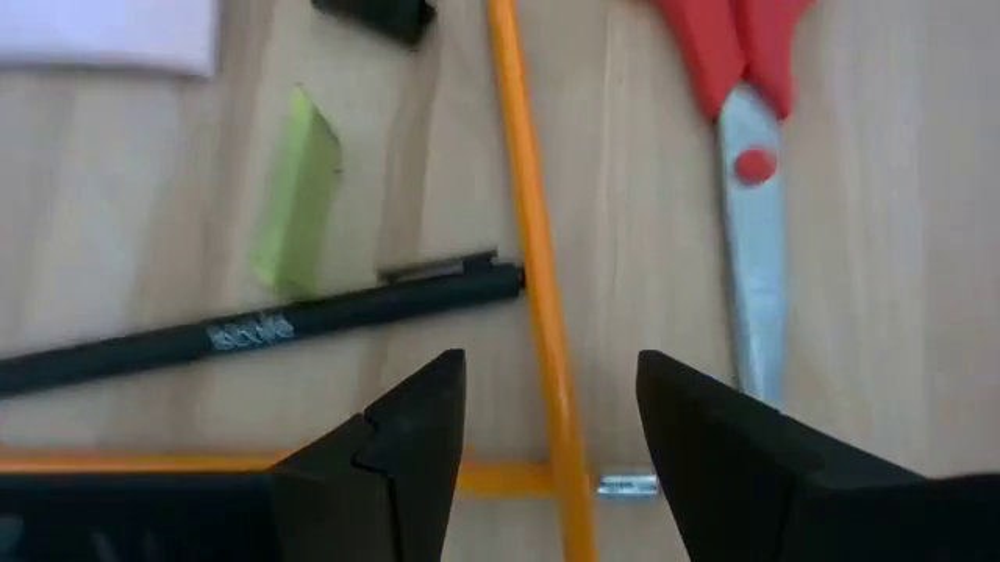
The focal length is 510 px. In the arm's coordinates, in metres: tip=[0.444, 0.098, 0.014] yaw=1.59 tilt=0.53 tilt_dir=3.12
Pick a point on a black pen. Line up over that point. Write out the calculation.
Black pen: at (267, 331)
Where the gripper would land: (544, 369)
Error right in the picture ≈ -0.066 m
Error up in the picture ≈ 0.008 m
Picture right, in the arm's axes = (cos(yaw), sin(yaw)) = (cos(1.59), sin(1.59)) = (-0.019, 1.000)
Picture up, in the arm's axes = (-sin(yaw), cos(yaw)) = (-1.000, -0.019)
Move = error right * picture right + error up * picture up = -0.066 * (-0.019, 1.000) + 0.008 * (-1.000, -0.019) = (-0.007, -0.066) m
Target = tip + move = (0.444, 0.098) + (-0.007, -0.066) = (0.437, 0.032) m
Distance to move = sqrt((-0.007)^2 + (-0.066)^2) = 0.066 m
Lined up already (within 0.02 m)? 0.066 >= 0.02, so no
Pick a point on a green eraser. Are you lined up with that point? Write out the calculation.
Green eraser: at (297, 186)
Where the gripper would land: (544, 369)
Error right in the picture ≈ -0.057 m
Error up in the picture ≈ 0.041 m
Picture right, in the arm's axes = (cos(yaw), sin(yaw)) = (cos(1.59), sin(1.59)) = (-0.019, 1.000)
Picture up, in the arm's axes = (-sin(yaw), cos(yaw)) = (-1.000, -0.019)
Move = error right * picture right + error up * picture up = -0.057 * (-0.019, 1.000) + 0.041 * (-1.000, -0.019) = (-0.040, -0.058) m
Target = tip + move = (0.444, 0.098) + (-0.040, -0.058) = (0.404, 0.040) m
Distance to move = sqrt((-0.040)^2 + (-0.058)^2) = 0.070 m
Lined up (within 0.02 m)? 0.070 >= 0.02, so no
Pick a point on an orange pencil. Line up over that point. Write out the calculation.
Orange pencil: at (528, 267)
Where the gripper would land: (544, 369)
Error right in the picture ≈ -0.004 m
Error up in the picture ≈ 0.025 m
Picture right, in the arm's axes = (cos(yaw), sin(yaw)) = (cos(1.59), sin(1.59)) = (-0.019, 1.000)
Picture up, in the arm's axes = (-sin(yaw), cos(yaw)) = (-1.000, -0.019)
Move = error right * picture right + error up * picture up = -0.004 * (-0.019, 1.000) + 0.025 * (-1.000, -0.019) = (-0.025, -0.004) m
Target = tip + move = (0.444, 0.098) + (-0.025, -0.004) = (0.419, 0.094) m
Distance to move = sqrt((-0.025)^2 + (-0.004)^2) = 0.025 m
Lined up already (within 0.02 m)? 0.025 >= 0.02, so no
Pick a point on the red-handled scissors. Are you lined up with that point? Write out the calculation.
Red-handled scissors: at (747, 141)
Where the gripper would land: (544, 369)
Error right in the picture ≈ 0.056 m
Error up in the picture ≈ 0.061 m
Picture right, in the arm's axes = (cos(yaw), sin(yaw)) = (cos(1.59), sin(1.59)) = (-0.019, 1.000)
Picture up, in the arm's axes = (-sin(yaw), cos(yaw)) = (-1.000, -0.019)
Move = error right * picture right + error up * picture up = 0.056 * (-0.019, 1.000) + 0.061 * (-1.000, -0.019) = (-0.062, 0.055) m
Target = tip + move = (0.444, 0.098) + (-0.062, 0.055) = (0.382, 0.153) m
Distance to move = sqrt((-0.062)^2 + 0.055^2) = 0.083 m
Lined up (within 0.02 m)? 0.083 >= 0.02, so no
